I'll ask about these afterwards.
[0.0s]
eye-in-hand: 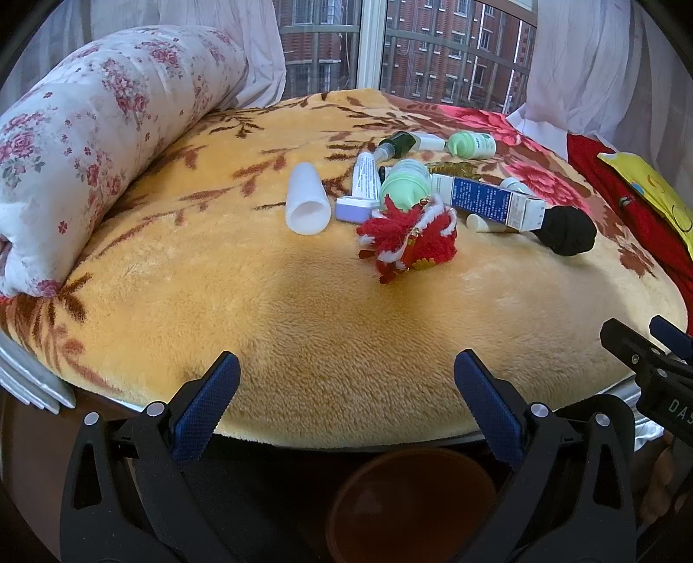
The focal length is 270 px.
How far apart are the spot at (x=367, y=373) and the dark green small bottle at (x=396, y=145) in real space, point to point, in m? roughly 0.303 meters
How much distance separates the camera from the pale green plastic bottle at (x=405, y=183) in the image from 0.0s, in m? roughly 0.211 meters
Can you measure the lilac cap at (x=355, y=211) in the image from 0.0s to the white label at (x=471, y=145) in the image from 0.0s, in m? roughly 0.288 meters
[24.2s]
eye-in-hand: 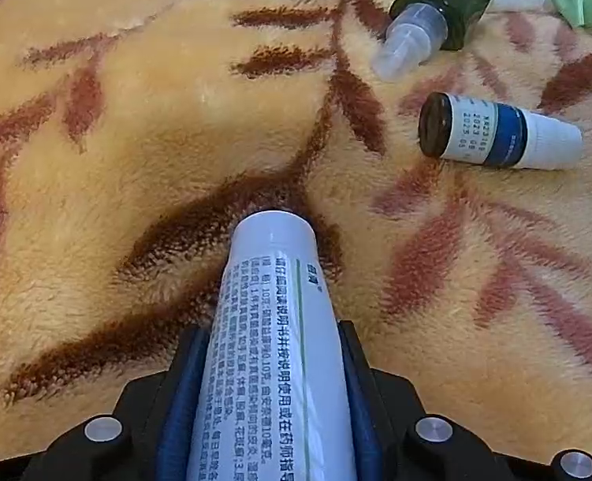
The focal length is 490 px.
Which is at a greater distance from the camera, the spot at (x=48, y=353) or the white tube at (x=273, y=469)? the spot at (x=48, y=353)
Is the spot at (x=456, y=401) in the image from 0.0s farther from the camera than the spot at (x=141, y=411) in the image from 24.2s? yes
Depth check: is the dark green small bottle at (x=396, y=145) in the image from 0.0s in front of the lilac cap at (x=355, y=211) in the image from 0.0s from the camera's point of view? no
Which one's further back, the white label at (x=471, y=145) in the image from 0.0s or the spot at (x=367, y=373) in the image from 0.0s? the white label at (x=471, y=145) in the image from 0.0s
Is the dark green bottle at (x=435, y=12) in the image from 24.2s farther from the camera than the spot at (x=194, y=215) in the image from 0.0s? no
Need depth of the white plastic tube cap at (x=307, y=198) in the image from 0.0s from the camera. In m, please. roughly 0.175 meters
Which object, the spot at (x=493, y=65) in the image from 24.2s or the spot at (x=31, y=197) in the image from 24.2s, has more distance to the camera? the spot at (x=493, y=65) in the image from 24.2s
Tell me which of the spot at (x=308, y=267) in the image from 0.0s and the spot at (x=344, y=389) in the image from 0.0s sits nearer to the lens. the spot at (x=344, y=389) in the image from 0.0s
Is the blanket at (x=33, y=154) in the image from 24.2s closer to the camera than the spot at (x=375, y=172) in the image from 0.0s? yes
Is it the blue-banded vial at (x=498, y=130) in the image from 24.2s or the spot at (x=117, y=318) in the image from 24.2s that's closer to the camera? the spot at (x=117, y=318) in the image from 24.2s
